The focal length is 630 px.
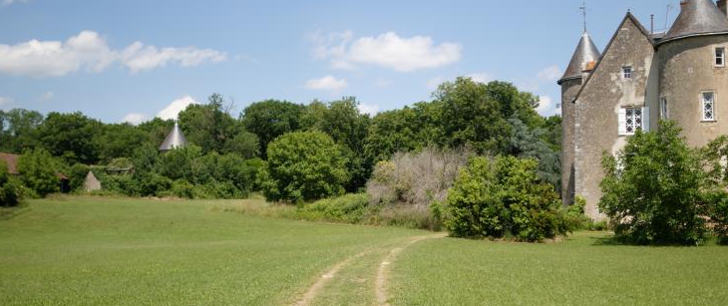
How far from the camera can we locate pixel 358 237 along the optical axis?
3244cm

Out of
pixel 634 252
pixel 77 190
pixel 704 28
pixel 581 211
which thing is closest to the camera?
pixel 634 252

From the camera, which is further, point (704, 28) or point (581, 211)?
point (581, 211)

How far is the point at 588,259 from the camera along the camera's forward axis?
67.2 feet

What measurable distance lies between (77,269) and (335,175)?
124ft

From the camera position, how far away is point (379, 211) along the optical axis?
45544mm

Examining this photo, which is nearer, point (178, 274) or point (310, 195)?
point (178, 274)

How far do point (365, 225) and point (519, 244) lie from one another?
17.2m

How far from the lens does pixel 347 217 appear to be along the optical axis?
154ft

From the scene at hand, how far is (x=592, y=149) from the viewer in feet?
124

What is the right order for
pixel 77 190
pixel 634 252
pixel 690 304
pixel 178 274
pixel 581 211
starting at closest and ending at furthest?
pixel 690 304 < pixel 178 274 < pixel 634 252 < pixel 581 211 < pixel 77 190

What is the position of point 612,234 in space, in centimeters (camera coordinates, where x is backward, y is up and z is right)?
(-3386, -444, 1349)

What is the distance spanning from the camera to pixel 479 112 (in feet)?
181

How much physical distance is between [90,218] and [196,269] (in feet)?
104

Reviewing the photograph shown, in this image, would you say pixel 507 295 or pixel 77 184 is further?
pixel 77 184

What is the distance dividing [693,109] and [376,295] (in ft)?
80.2

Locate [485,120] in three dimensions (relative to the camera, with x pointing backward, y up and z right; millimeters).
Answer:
(-54328, 2847, 10505)

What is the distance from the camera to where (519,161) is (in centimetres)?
3162

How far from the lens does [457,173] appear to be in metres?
43.9

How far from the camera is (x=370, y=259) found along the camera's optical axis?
20.8 m

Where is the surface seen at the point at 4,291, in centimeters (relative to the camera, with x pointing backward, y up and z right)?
(-1588, -334, -867)

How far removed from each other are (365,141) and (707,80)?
42520 millimetres

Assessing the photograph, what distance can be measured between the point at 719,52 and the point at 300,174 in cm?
3580
